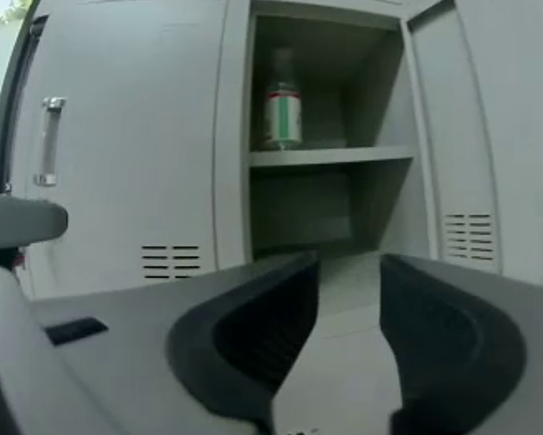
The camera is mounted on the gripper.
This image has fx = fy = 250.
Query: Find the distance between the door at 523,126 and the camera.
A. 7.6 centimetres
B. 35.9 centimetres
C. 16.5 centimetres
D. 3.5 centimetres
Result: C
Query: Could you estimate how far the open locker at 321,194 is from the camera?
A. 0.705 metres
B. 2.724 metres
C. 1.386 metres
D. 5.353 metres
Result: A
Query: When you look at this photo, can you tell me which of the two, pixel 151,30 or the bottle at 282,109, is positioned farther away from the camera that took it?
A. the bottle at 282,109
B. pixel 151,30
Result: A
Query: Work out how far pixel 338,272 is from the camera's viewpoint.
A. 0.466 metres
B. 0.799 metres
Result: A
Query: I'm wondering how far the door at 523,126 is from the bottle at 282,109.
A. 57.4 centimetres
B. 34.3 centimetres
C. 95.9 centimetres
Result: B
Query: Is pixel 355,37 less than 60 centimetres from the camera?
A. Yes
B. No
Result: A
